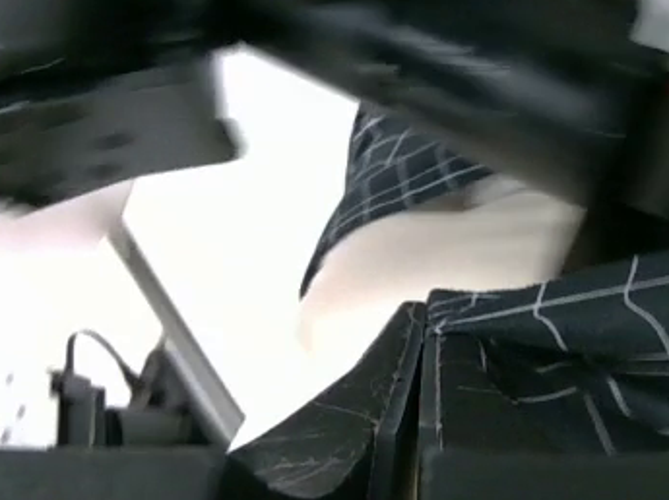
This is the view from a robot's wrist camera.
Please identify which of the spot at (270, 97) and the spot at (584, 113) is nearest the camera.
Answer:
the spot at (584, 113)
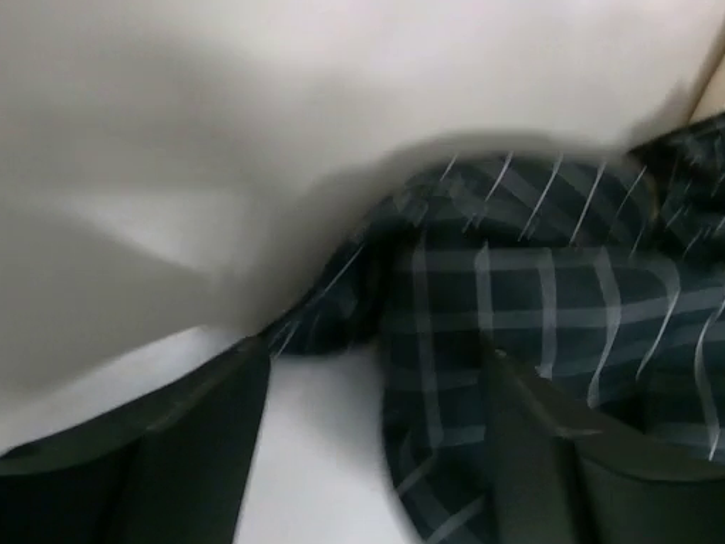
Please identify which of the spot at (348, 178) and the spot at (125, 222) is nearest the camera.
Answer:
the spot at (125, 222)
